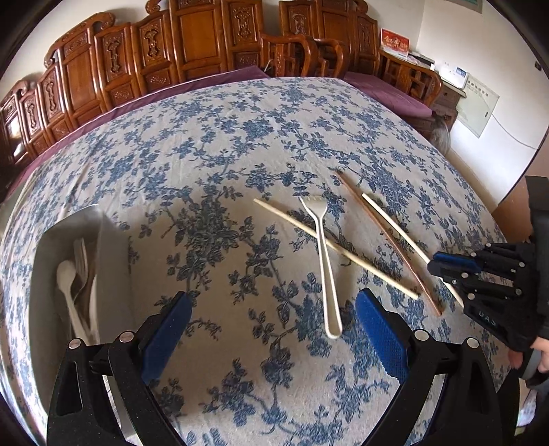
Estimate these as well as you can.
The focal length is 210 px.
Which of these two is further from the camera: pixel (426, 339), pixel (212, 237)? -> Pixel (212, 237)
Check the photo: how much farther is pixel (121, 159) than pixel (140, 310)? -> Roughly 11.9 cm
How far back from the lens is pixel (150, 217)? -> Roughly 20.7 cm
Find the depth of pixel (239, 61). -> Roughly 83.2 cm
